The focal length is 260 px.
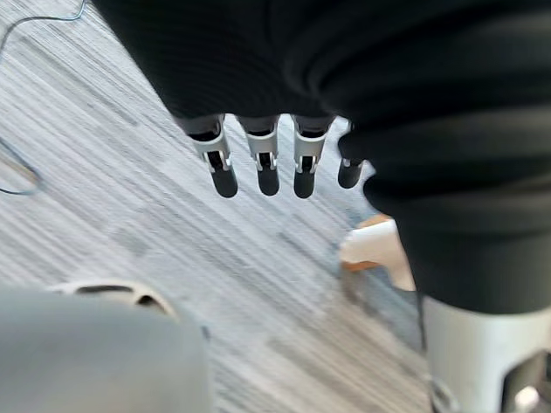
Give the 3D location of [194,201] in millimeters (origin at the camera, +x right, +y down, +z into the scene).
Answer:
(-186, -11, 612)

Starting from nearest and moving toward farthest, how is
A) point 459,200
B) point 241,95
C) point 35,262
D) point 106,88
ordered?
point 459,200 < point 241,95 < point 35,262 < point 106,88

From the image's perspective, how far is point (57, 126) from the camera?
589 millimetres

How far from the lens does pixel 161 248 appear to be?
0.561 metres

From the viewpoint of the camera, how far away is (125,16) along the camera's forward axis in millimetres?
64

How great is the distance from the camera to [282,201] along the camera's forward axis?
2.236ft

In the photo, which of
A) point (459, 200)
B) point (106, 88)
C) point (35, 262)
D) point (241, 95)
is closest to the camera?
point (459, 200)

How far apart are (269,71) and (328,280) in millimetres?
651

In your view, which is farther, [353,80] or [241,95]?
[241,95]

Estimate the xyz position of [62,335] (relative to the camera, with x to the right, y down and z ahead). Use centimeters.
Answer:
(-11.1, 6.8, 13.9)

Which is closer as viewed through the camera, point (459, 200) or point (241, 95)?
point (459, 200)

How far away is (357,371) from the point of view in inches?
25.20

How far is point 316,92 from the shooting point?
68 mm

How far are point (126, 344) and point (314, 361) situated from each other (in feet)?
1.836

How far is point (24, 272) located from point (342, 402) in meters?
0.726

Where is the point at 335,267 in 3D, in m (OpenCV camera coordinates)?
(0.158, 0.161, 0.682)

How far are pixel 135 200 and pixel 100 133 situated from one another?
0.181m

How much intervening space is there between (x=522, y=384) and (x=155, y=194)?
627 millimetres

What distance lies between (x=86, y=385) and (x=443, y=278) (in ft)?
0.560

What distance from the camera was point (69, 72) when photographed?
623 mm

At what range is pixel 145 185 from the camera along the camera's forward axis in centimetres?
59.4

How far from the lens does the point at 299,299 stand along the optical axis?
62.8 centimetres

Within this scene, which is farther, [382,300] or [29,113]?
[382,300]
